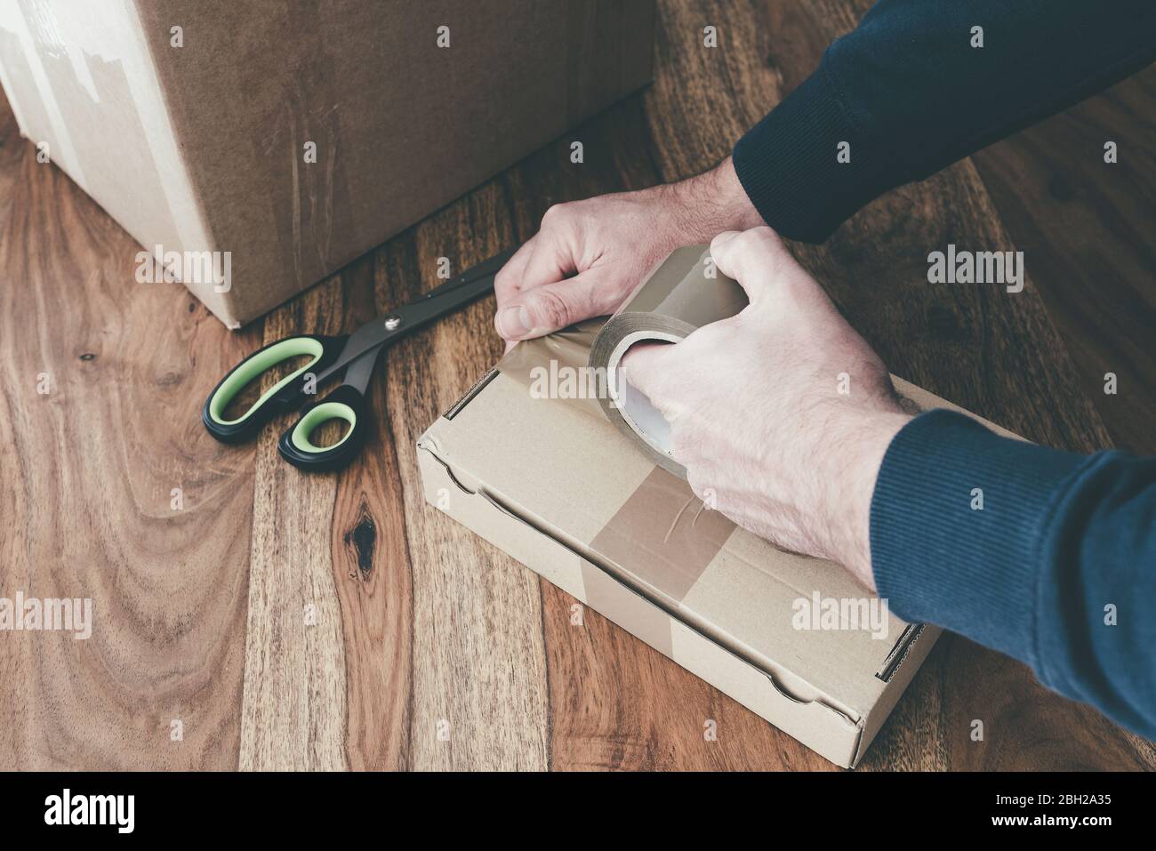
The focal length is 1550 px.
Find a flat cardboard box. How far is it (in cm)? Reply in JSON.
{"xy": [667, 565], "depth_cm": 75.1}
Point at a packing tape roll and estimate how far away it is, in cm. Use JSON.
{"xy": [666, 324], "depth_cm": 75.5}
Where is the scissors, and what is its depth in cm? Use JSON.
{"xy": [326, 366], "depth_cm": 87.2}
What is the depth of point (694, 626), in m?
0.742
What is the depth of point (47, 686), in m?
0.764
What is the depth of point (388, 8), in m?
0.862
